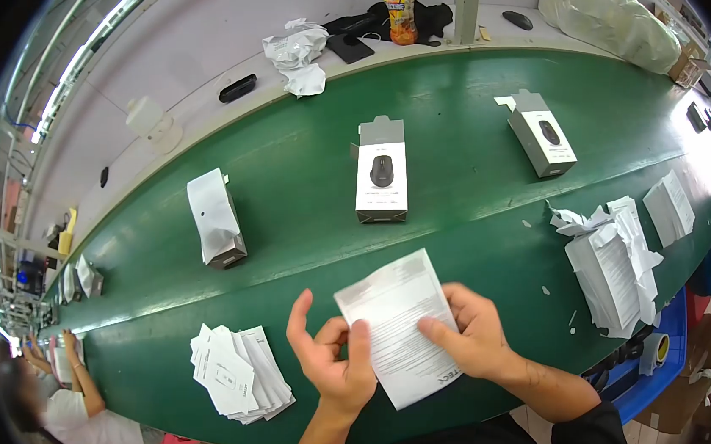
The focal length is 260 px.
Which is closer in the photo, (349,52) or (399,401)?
(399,401)

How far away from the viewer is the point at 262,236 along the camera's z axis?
451mm

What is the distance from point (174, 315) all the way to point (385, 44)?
2.511 ft

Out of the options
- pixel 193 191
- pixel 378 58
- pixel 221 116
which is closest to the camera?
pixel 193 191

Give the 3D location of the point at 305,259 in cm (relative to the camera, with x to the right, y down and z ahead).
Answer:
(-7.9, 5.8, 40.4)

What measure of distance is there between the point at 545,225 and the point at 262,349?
1.602ft

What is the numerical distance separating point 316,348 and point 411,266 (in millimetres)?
121

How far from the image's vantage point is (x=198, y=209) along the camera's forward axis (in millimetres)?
376

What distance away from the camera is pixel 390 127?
1.276ft

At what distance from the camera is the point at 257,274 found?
414mm

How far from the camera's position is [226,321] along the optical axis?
15.31 inches

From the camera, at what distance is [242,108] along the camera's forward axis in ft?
1.825

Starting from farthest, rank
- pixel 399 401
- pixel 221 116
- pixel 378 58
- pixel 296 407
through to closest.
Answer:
pixel 221 116
pixel 378 58
pixel 296 407
pixel 399 401

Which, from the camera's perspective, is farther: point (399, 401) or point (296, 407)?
point (296, 407)

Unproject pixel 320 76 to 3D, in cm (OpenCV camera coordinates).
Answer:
(-8.2, -32.6, 51.4)

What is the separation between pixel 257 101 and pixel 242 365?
0.553m

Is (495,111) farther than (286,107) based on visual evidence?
No

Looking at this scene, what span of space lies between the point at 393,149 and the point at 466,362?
302 mm

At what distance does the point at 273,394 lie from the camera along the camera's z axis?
30.9cm

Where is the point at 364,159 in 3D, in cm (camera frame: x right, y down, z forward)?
(1.3, -9.3, 38.3)

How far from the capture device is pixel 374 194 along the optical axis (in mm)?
358

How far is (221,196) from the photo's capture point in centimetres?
38.6

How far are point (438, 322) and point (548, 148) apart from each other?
333mm
